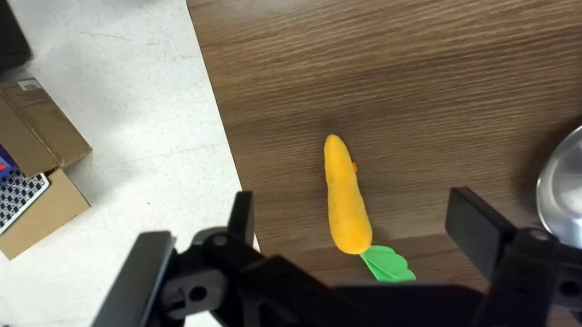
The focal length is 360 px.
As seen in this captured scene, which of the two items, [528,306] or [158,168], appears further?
[158,168]

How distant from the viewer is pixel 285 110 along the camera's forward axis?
1.089 feet

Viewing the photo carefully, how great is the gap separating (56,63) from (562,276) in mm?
1319

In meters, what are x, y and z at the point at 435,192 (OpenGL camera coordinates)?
(0.139, -0.028, -0.345)

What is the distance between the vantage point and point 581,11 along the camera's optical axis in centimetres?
27.3

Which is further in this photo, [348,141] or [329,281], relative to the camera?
[329,281]

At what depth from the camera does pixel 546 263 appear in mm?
97

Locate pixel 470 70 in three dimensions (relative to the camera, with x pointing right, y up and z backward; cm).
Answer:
(14.9, 7.8, -29.8)

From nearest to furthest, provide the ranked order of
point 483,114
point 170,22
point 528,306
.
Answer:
point 528,306 → point 483,114 → point 170,22

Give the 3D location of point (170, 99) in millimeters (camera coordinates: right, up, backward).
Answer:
(-367, 196, -1093)

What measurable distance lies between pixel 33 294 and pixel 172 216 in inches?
30.55

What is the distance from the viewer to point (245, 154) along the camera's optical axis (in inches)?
13.94

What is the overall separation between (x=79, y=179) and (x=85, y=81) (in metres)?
0.357

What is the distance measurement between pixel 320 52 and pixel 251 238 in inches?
8.39

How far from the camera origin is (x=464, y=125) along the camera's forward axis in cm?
31.7

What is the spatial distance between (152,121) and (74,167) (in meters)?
0.357

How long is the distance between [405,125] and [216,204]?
0.976 metres

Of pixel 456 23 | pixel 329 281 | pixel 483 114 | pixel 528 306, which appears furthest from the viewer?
pixel 329 281

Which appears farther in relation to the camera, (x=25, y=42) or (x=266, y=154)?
(x=25, y=42)

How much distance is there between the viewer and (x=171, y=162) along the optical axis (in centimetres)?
117.6

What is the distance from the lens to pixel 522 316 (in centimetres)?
7.5

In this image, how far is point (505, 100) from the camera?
0.304 metres

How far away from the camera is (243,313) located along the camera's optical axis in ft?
0.325
